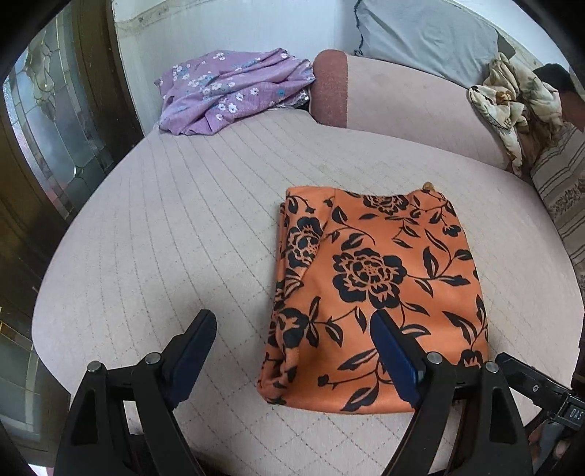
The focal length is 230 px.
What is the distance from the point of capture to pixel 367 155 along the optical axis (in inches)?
16.85

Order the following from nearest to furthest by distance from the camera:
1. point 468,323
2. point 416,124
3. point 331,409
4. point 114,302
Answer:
point 331,409
point 468,323
point 114,302
point 416,124

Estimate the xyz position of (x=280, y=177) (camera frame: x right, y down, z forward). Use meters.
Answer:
(-0.017, -0.123, 0.365)

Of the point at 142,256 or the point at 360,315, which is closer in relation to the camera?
the point at 360,315

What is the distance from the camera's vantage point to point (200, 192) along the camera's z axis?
1.130 ft

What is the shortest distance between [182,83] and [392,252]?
759 millimetres

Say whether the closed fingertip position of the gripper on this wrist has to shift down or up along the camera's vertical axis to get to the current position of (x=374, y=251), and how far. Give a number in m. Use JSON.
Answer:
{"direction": "up", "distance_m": 0.033}

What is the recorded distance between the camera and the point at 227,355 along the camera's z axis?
0.190m

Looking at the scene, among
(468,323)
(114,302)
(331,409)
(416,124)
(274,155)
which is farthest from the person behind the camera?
(416,124)

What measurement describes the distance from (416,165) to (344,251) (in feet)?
1.158

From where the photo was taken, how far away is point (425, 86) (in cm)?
43.4

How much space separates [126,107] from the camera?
2.110 feet

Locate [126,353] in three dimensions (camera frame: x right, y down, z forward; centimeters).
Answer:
(-18.4, 11.5, 17.9)

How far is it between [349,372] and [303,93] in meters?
0.678

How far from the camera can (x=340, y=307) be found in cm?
18.1

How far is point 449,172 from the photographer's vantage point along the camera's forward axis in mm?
408

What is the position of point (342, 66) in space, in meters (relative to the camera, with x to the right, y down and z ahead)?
(0.145, -0.522, 0.465)

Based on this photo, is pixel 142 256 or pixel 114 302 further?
pixel 142 256

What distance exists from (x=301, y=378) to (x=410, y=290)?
0.424ft

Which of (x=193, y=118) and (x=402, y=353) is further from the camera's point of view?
(x=193, y=118)

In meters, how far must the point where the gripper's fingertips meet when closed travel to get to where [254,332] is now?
0.094

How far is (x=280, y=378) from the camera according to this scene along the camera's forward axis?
151mm

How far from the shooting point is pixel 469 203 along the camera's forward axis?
1.110 ft

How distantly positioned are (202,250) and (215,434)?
211 millimetres

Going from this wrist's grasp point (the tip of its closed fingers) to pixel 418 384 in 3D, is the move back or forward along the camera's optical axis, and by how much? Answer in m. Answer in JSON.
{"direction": "back", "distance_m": 0.070}

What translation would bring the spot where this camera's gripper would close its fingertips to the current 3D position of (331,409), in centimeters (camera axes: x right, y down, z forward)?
(3.1, 8.6, 0.7)

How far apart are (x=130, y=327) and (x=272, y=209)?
0.244 m
